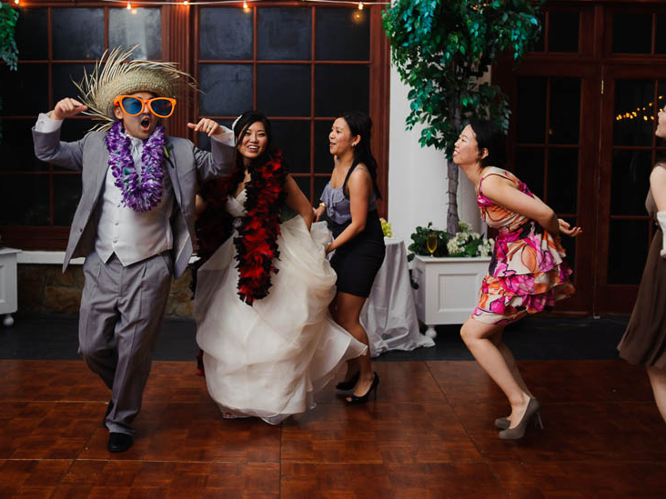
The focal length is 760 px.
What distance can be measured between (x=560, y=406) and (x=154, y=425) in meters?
2.05

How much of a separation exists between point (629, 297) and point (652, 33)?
217cm

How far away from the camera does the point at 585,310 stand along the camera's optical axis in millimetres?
6313

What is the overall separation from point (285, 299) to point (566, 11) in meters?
3.95

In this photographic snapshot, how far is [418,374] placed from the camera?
4549mm

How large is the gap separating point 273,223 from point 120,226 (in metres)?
0.68

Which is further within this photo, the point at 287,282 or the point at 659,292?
the point at 287,282

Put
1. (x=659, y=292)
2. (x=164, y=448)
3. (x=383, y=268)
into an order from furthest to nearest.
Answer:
(x=383, y=268), (x=164, y=448), (x=659, y=292)

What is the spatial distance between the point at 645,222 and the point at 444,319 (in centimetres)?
217

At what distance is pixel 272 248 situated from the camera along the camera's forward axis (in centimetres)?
351

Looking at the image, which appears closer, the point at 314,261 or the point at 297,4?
the point at 314,261

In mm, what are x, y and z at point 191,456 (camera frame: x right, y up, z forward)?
(-593, -871, 3222)

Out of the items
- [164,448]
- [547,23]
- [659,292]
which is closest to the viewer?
[659,292]

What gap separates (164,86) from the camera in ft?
10.9

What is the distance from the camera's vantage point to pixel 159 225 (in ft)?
10.9

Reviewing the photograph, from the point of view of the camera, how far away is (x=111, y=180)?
3.25m

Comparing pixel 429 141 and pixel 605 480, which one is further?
pixel 429 141

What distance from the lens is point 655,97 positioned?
20.4 ft

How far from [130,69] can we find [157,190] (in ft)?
1.85

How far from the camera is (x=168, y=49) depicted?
603 centimetres

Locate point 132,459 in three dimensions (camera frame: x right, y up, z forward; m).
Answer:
(-0.83, -0.87, 3.19)

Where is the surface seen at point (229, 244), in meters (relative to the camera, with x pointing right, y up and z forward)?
(-0.49, 0.03, 3.63)

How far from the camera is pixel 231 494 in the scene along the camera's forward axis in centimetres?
286
